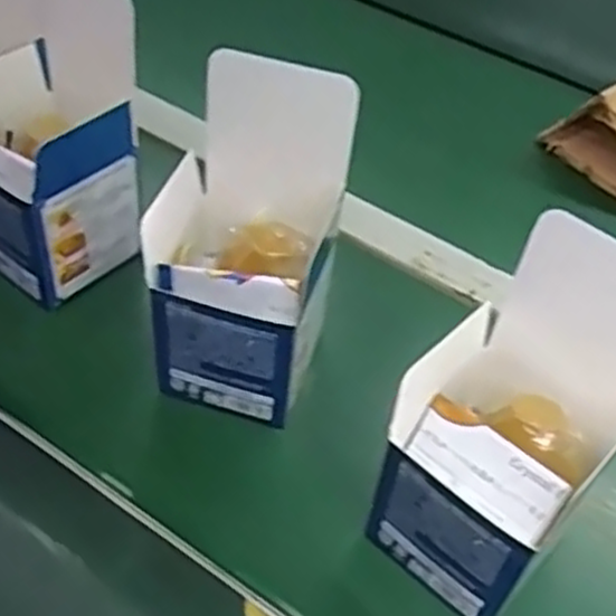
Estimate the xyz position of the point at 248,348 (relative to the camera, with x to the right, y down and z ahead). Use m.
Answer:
(-0.032, 0.022, 0.454)

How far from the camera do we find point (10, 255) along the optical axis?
54.1cm

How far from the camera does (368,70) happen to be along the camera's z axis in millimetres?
728

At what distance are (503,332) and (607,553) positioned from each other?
143 mm

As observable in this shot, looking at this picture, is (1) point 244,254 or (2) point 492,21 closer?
(1) point 244,254

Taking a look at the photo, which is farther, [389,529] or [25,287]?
[25,287]

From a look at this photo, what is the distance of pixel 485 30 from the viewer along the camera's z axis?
97.1 centimetres

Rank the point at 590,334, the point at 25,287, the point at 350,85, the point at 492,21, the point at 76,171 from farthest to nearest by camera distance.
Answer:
1. the point at 492,21
2. the point at 25,287
3. the point at 76,171
4. the point at 350,85
5. the point at 590,334

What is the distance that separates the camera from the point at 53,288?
53.4cm

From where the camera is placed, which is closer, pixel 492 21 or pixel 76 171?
pixel 76 171

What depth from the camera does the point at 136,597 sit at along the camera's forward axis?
0.410 metres

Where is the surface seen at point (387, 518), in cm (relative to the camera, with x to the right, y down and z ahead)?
(4.0, 10.7, 42.6)

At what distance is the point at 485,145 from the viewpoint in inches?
28.02

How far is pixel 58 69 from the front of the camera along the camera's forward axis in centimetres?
54.7

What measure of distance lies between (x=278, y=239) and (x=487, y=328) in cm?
12.3

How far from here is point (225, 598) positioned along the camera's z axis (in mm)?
419

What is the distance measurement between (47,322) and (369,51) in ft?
1.188

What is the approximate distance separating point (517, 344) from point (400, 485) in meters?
0.092

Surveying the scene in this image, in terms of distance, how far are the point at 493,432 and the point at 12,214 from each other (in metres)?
0.311

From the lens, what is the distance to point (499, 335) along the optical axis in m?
0.425

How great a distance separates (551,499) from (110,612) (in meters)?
0.216

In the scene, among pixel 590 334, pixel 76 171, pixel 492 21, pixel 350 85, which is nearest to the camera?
pixel 590 334

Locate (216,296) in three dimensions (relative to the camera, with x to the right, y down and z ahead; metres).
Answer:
(-0.048, -0.006, 0.442)
